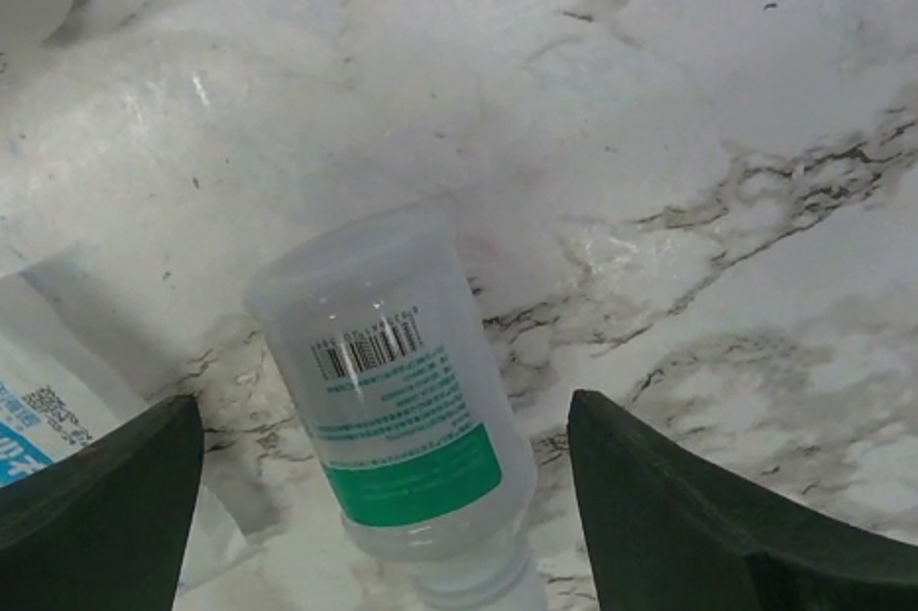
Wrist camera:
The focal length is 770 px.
Input: From the jaws, how far left or right is the white bottle @ (366, 311)?
Output: left 0.3 centimetres
Input: what depth is the white bottle @ (366, 311) at
Output: 14.3 centimetres
